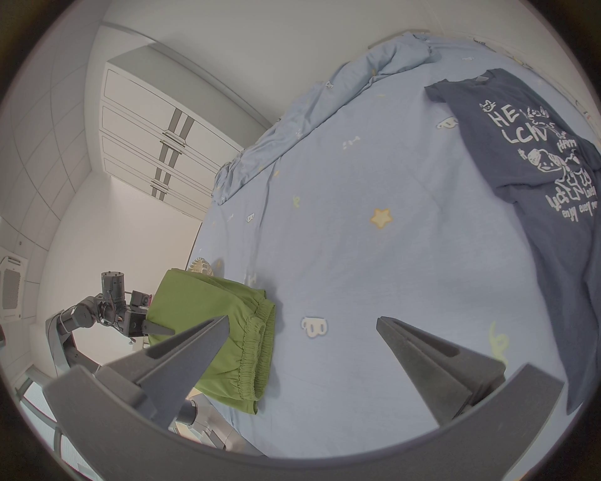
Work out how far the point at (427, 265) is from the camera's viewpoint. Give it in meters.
Approximately 0.17 meters.

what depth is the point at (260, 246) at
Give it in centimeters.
44 centimeters, roughly.

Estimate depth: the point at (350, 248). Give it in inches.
It's 10 inches away.

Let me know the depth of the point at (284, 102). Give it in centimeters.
It's about 122 centimeters away.

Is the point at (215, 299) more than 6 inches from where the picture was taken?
Yes

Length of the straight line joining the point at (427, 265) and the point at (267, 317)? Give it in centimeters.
The distance is about 27 centimeters.

